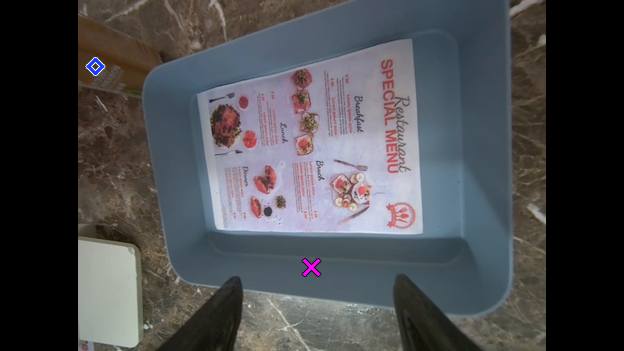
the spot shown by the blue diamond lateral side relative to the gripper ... left
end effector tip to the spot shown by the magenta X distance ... 8.8 cm
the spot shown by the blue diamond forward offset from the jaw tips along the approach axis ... 12.2 cm
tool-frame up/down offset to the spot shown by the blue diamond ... up 9.0 cm
